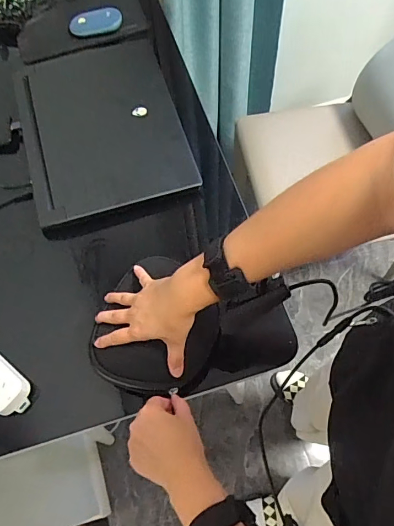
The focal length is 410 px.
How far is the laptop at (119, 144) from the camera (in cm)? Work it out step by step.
Edge pixels: (26, 153), (177, 111)
Real size ≈ 27.0 cm
Size in the image = sqrt((177 - 26)^2 + (153 - 111)^2) = 157 px
Depth = focal length * real size / size in the image = 410 * 27.0 / 157 = 70.5 cm
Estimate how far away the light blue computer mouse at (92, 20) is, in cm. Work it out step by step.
Edge pixels: (69, 29), (122, 17)
Real size ≈ 10.8 cm
Size in the image = sqrt((122 - 69)^2 + (29 - 17)^2) = 54 px
Depth = focal length * real size / size in the image = 410 * 10.8 / 54 = 82.0 cm
